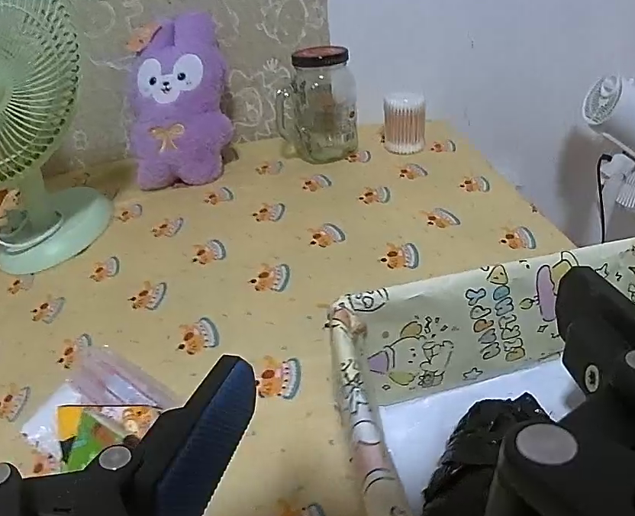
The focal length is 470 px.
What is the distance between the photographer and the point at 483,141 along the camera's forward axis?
0.762 m

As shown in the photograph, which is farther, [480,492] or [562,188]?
[562,188]

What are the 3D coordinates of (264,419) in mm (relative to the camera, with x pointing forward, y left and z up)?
(299, 38, -106)

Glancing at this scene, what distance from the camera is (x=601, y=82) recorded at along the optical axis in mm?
612

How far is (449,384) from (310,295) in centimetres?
15.8

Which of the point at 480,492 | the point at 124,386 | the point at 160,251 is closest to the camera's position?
the point at 480,492

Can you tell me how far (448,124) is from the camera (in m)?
0.686

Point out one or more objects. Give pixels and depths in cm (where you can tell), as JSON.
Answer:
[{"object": "black sock", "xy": [481, 455], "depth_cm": 20.9}, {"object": "glass jar", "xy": [325, 108]}, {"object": "purple plush rabbit", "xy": [180, 104], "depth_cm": 54.8}]

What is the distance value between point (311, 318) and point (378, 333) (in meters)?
0.135

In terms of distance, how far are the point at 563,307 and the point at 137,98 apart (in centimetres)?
58.6

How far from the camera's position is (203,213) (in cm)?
53.3

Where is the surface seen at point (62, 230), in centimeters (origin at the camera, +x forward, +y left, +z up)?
(50.2, 30.7, 2.7)

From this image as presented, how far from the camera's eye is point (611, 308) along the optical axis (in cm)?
8.0

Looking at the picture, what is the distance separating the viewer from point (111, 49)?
1.912 feet

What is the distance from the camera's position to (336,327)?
21.7 cm

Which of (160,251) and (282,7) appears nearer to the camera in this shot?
(160,251)

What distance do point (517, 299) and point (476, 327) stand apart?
0.028 m

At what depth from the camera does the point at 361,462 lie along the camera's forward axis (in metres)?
0.164
